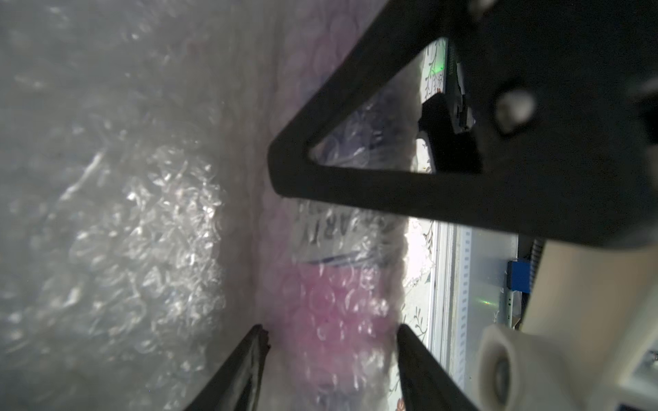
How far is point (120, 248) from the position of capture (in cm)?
7.8

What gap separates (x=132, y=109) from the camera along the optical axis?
0.08m

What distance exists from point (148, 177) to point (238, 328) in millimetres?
70

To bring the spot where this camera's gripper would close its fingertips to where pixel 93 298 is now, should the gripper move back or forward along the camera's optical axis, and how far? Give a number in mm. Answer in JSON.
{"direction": "back", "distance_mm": 22}

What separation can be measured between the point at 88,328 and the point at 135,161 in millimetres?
52

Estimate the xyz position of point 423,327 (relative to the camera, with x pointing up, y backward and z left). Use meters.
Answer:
(-0.119, -0.239, -0.098)

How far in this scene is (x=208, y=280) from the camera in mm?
97

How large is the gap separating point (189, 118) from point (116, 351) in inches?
3.19

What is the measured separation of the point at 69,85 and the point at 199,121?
3.5 centimetres

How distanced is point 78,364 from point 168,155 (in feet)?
0.22

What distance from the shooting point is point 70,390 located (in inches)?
2.77

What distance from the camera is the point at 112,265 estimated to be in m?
0.08

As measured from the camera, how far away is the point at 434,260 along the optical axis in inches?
10.04

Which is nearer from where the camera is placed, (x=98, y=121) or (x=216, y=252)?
(x=98, y=121)

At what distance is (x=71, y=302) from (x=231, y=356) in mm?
51

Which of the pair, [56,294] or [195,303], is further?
[195,303]

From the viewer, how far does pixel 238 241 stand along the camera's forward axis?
105mm

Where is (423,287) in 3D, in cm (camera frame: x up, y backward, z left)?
(-7.9, -23.7, -9.8)

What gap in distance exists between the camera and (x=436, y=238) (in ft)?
0.84

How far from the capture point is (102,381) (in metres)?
0.07

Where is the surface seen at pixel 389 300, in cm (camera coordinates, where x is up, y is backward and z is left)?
(-3.3, -8.6, -2.3)

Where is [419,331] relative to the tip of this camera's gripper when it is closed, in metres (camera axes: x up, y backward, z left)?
(-0.069, -0.138, -0.092)

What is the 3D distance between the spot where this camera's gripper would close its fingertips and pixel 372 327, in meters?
0.02

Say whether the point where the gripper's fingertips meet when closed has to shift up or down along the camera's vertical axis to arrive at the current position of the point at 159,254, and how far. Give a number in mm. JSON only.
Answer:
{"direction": "up", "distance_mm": 33}
